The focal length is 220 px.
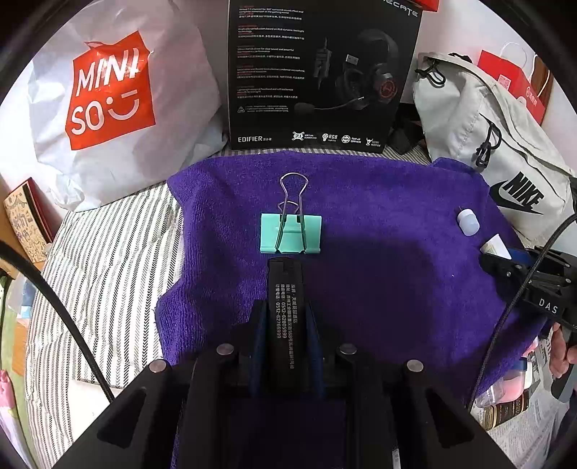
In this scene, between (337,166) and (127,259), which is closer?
(127,259)

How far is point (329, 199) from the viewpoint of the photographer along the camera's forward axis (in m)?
0.188

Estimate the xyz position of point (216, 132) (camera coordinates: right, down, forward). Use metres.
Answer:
(-0.078, -0.135, 0.219)

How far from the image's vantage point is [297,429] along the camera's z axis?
8.7 cm

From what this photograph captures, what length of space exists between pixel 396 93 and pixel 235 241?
0.849ft

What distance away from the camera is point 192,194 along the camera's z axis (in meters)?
0.144

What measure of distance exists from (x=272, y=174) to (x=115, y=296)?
15.9 centimetres

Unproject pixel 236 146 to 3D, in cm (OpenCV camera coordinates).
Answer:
(-5.8, -12.5, 23.9)

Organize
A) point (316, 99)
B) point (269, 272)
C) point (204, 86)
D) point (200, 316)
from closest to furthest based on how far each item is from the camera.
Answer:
point (200, 316)
point (269, 272)
point (204, 86)
point (316, 99)

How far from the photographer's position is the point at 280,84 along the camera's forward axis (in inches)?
7.24

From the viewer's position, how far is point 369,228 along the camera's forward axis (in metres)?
0.174

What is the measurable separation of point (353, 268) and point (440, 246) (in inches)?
3.94

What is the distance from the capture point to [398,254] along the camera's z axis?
0.161 metres

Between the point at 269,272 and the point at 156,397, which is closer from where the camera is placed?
the point at 156,397

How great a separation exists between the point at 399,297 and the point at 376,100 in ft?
0.746

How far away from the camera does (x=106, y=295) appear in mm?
127

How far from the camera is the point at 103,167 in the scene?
139 mm
